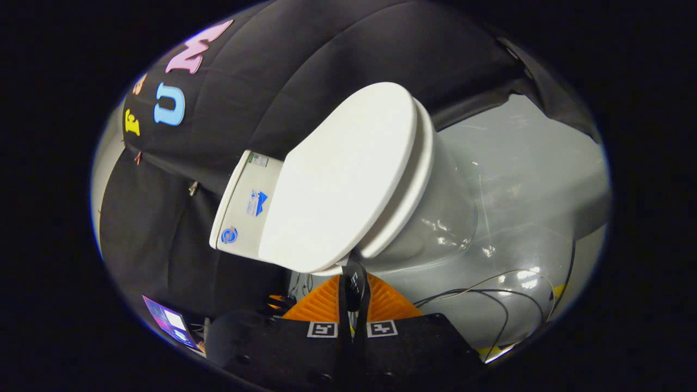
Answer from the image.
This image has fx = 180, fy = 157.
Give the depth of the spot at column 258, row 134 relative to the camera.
66.2 cm

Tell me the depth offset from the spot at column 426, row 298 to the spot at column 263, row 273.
75.3 cm

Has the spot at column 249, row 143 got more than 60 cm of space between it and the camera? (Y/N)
Y

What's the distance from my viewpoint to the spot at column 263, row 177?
50.6 cm

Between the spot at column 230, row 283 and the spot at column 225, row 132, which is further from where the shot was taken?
The spot at column 230, row 283

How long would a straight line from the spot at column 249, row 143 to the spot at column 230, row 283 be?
105.0 cm

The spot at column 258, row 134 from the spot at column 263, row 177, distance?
33.4 cm

